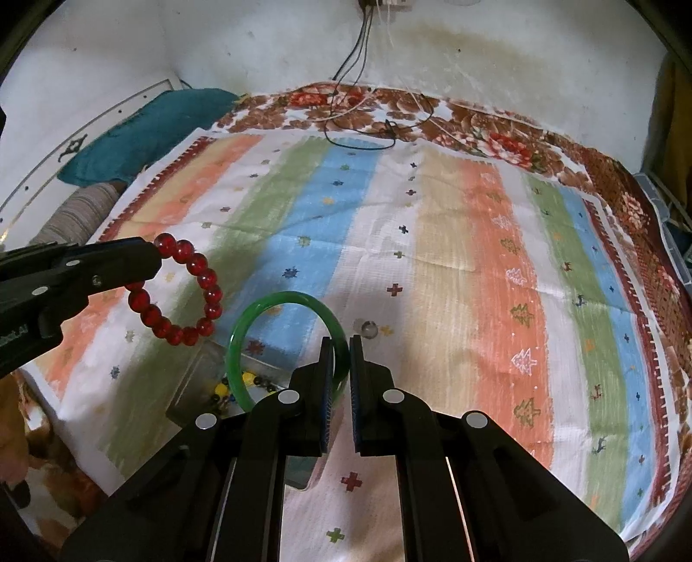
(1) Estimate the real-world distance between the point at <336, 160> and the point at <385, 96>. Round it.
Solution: approx. 0.43 m
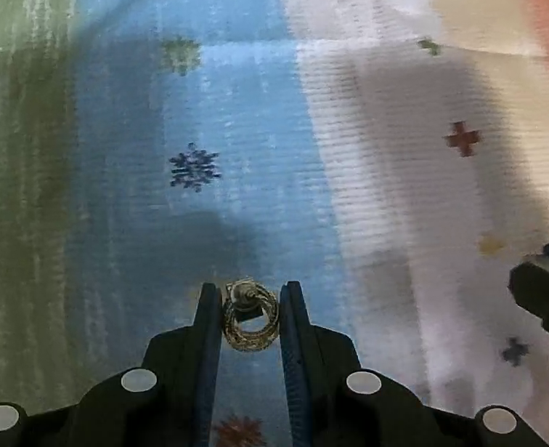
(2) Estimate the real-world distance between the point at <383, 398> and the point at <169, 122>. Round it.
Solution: approx. 0.16 m
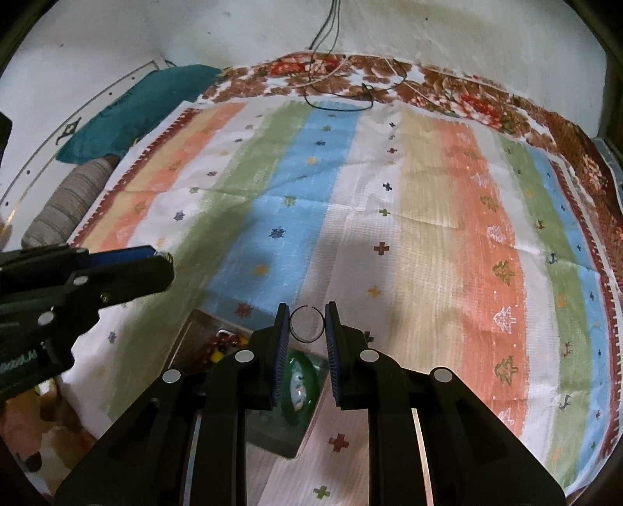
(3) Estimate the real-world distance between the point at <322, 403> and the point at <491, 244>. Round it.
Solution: approx. 0.31 m
